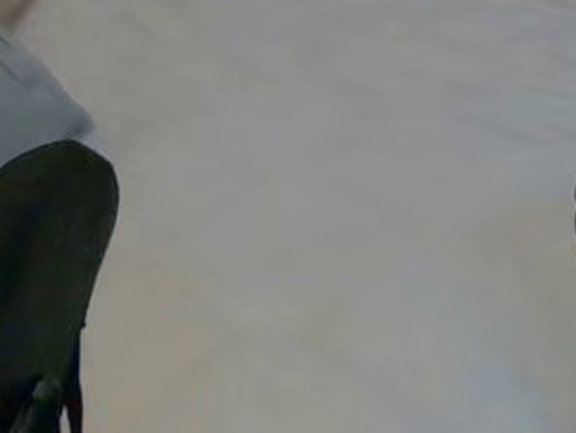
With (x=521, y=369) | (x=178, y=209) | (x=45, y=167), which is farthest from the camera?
(x=178, y=209)

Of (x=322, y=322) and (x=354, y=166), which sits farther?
(x=354, y=166)

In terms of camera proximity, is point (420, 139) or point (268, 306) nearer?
point (268, 306)

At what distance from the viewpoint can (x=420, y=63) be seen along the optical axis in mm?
548

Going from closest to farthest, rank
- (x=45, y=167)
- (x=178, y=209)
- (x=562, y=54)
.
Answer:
1. (x=45, y=167)
2. (x=178, y=209)
3. (x=562, y=54)

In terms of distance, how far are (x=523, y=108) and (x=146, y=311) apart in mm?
277

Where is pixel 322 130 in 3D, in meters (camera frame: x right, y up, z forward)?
(0.023, 0.058, 0.495)

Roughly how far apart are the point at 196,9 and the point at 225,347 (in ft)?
1.386

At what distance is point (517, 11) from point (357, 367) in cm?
37.8

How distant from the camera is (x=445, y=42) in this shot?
56.8 cm

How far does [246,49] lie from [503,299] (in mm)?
336

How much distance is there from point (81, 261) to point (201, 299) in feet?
0.974

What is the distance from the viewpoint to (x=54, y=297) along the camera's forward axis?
8.2 centimetres

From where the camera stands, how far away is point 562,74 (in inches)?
20.02

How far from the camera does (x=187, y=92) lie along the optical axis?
1.844 feet

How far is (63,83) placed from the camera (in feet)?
1.982

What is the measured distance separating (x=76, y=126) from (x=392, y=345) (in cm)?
29.5

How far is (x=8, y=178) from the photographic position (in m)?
0.086

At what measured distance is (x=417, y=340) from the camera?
349 millimetres

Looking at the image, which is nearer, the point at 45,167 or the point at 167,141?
the point at 45,167

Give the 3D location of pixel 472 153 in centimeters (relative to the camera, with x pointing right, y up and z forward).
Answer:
(11.4, 3.9, 45.3)

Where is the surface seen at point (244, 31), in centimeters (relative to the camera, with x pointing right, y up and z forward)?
(-3.8, 16.2, 63.3)

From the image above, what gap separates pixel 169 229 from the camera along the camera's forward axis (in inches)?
17.12
